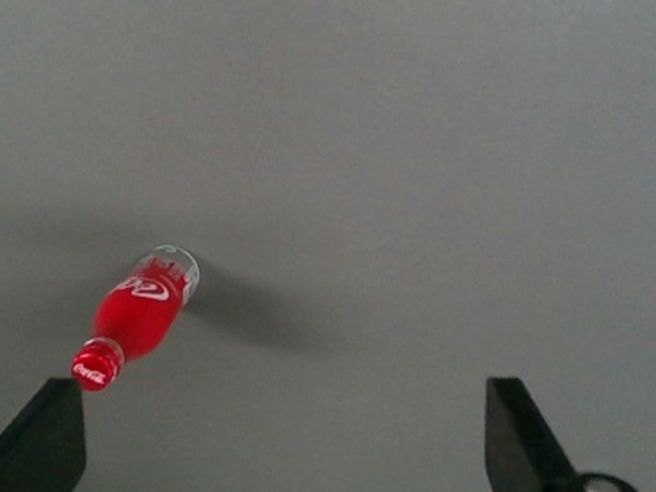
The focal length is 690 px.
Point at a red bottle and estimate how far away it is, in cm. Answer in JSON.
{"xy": [136, 317], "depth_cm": 48.0}
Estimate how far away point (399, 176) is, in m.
0.590
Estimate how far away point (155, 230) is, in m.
0.604
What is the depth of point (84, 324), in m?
0.621
